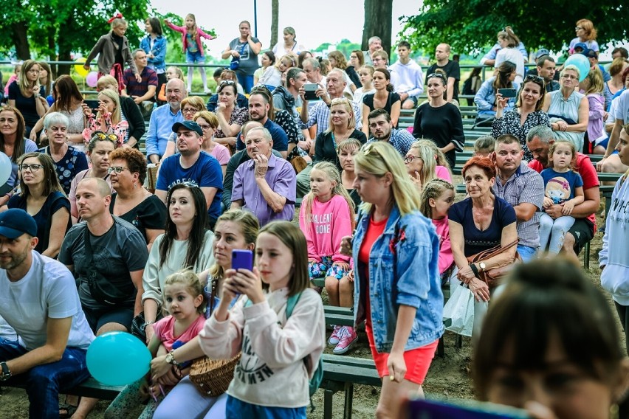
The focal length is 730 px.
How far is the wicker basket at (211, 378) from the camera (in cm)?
376.0
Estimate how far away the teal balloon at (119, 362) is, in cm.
389.1
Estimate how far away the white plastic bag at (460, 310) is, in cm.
523.4
